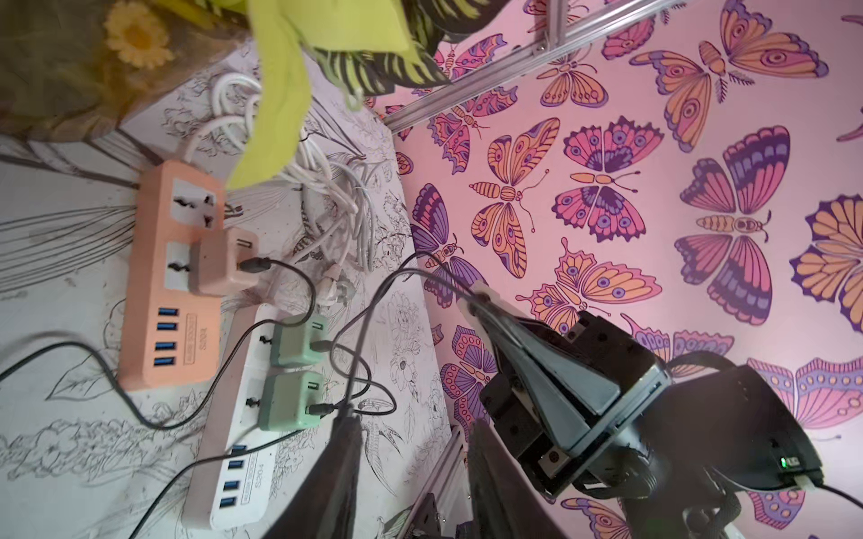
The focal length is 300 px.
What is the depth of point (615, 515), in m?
0.606
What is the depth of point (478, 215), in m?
0.721
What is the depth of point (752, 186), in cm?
52.8
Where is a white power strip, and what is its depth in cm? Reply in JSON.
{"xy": [229, 489], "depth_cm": 22.2}
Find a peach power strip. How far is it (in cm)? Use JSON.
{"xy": [169, 352], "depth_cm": 20.7}
